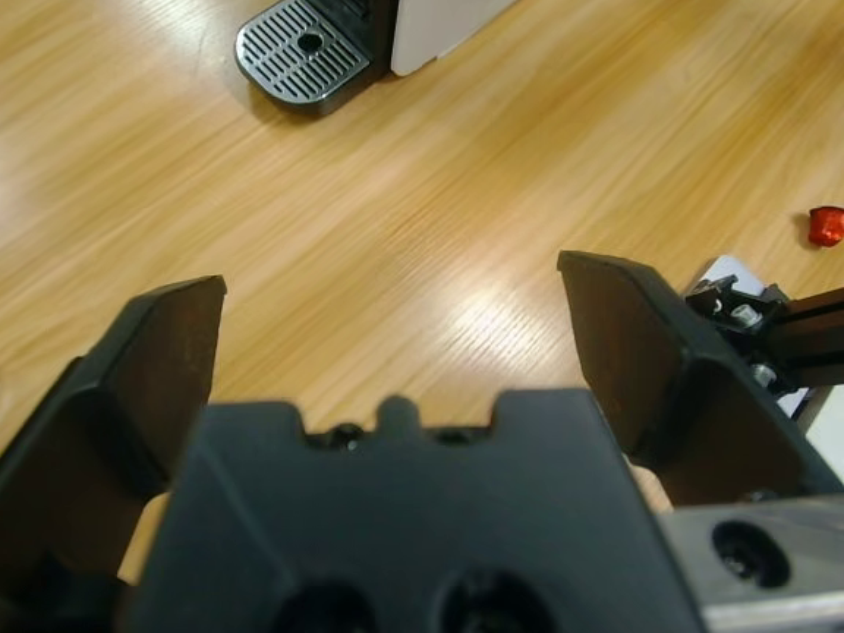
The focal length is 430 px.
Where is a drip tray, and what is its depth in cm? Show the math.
Position in the image: (292, 53)
Edges: (257, 16), (341, 101)
Span in pixels = √((341 − 257)² + (101 − 16)²) = 120 px
Real span ≈ 8.6 cm
Depth = focal length × real span / span in pixels = 430 × 8.6 / 120 = 30.8 cm
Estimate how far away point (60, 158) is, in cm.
30.4
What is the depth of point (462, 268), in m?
0.319
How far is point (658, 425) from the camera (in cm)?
8.4
